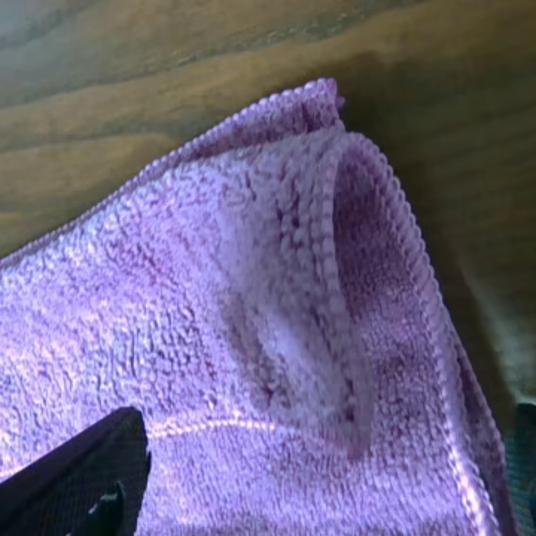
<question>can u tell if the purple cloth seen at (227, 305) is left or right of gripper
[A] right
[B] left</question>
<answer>[B] left</answer>
